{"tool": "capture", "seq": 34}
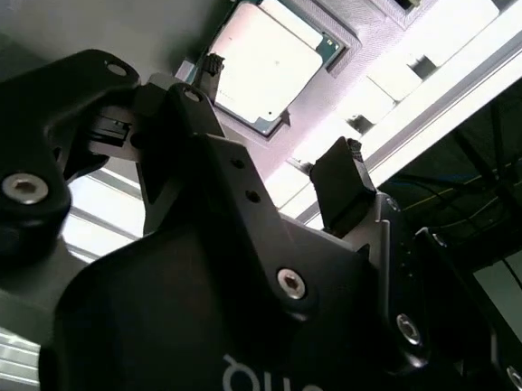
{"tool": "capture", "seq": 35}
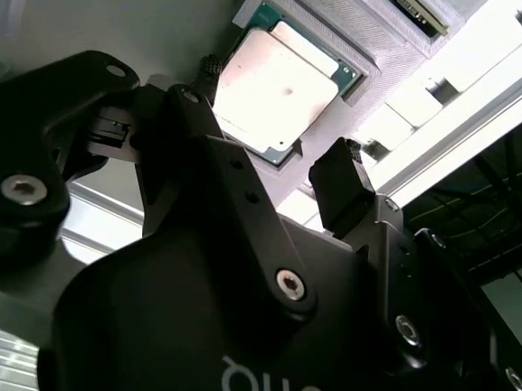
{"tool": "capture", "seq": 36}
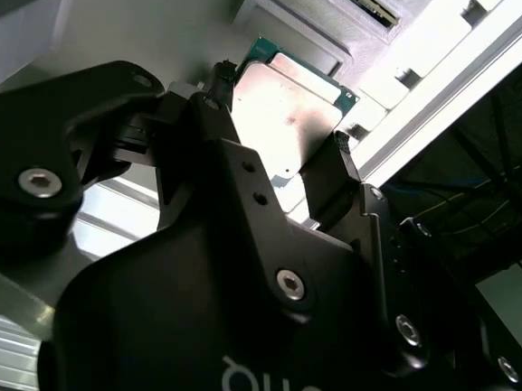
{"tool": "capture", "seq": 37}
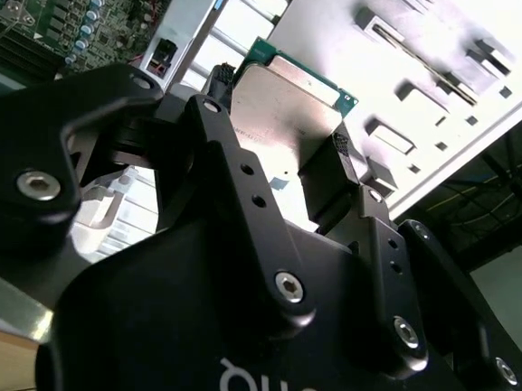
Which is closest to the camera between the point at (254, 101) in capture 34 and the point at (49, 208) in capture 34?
The point at (49, 208) in capture 34
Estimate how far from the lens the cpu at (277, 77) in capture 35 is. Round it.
About 15 centimetres
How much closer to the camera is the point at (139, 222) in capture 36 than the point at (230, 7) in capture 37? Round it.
5 centimetres
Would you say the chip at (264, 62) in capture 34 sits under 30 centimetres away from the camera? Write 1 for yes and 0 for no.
1
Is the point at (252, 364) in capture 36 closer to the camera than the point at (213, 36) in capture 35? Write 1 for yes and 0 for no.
1
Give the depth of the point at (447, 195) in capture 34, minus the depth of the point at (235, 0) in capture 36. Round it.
118 centimetres
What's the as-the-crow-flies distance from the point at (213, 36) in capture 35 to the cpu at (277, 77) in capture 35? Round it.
About 3 centimetres
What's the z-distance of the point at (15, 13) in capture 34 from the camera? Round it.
About 15 centimetres
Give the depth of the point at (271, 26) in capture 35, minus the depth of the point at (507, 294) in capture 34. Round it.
-93 centimetres
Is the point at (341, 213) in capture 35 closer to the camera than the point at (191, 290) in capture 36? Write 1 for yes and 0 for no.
0
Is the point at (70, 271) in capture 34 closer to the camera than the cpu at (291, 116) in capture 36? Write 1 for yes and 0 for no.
1
